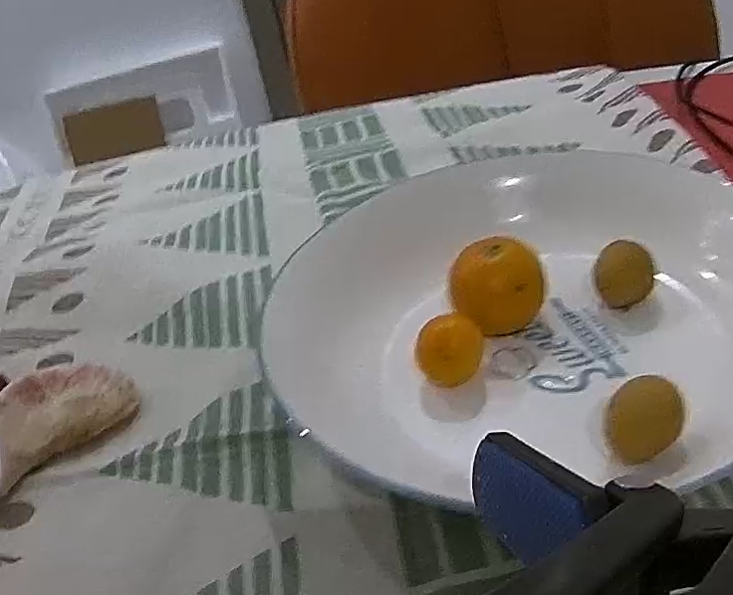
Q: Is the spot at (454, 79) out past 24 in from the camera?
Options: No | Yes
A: Yes
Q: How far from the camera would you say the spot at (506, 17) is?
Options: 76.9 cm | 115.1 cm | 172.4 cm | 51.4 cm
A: 76.9 cm
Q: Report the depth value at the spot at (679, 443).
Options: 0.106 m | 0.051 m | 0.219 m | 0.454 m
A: 0.219 m
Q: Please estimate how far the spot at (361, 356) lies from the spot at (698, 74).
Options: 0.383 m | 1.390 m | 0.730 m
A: 0.383 m
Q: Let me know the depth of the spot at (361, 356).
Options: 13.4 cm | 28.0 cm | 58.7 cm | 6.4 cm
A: 28.0 cm
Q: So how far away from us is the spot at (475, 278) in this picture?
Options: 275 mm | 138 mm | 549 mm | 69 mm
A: 275 mm
